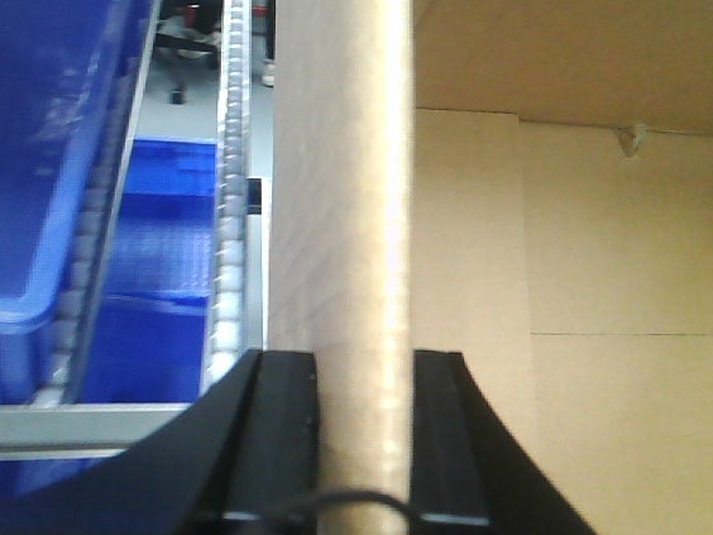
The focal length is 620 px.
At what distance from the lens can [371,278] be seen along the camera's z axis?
0.282 feet

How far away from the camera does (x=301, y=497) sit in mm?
80

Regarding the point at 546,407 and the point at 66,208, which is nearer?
the point at 546,407

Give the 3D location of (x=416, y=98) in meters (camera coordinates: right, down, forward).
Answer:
(0.031, -0.088, 0.323)

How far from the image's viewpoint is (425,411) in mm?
93

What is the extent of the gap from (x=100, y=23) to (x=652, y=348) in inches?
26.62

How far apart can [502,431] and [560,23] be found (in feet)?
0.721

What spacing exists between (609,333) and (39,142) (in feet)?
1.967

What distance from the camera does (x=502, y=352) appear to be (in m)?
0.332

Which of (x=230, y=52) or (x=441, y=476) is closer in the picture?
(x=441, y=476)

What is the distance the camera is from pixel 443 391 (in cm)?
9.8

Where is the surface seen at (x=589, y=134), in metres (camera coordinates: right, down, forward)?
(0.137, -0.079, 0.372)

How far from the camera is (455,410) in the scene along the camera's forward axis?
9.4 centimetres

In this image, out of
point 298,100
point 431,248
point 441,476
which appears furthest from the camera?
point 431,248

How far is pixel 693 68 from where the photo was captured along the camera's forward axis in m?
0.305

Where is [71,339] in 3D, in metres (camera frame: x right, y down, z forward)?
(-0.247, 0.062, 0.538)

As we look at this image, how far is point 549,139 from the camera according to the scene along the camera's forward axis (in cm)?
36.3

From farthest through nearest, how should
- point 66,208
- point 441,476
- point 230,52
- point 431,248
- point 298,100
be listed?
point 230,52 > point 66,208 > point 431,248 > point 298,100 > point 441,476

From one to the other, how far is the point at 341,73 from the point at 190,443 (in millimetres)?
60

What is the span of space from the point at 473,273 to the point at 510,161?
69mm

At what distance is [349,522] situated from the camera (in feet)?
0.283

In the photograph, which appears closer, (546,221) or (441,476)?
(441,476)
